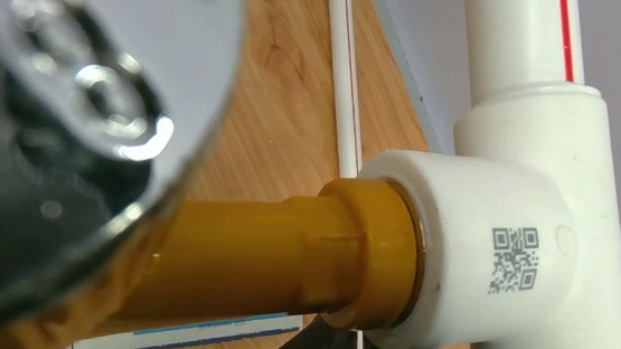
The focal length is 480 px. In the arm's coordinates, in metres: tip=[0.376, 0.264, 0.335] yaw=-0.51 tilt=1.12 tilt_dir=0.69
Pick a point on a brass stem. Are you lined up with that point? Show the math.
Brass stem: at (265, 269)
Going straight down, the gripper lands at: (345, 296)
Offset right in the picture ≈ -0.054 m
Offset up in the picture ≈ 0.004 m
Picture right, in the arm's axes = (cos(yaw), sin(yaw)) = (cos(-0.51), sin(-0.51)) = (0.873, -0.488)
Picture up, in the arm's axes = (-sin(yaw), cos(yaw)) = (0.488, 0.873)
Move = offset right × picture right + offset up × picture up = -0.054 × (0.873, -0.488) + 0.004 × (0.488, 0.873) = (-0.045, 0.030) m
Target = tip + move = (0.376, 0.264) + (-0.045, 0.030) = (0.331, 0.294) m
Length of the move = √((-0.045)² + 0.030²) = 0.054 m
Lined up (within 0.02 m)? 0.054 ≥ 0.02, so no
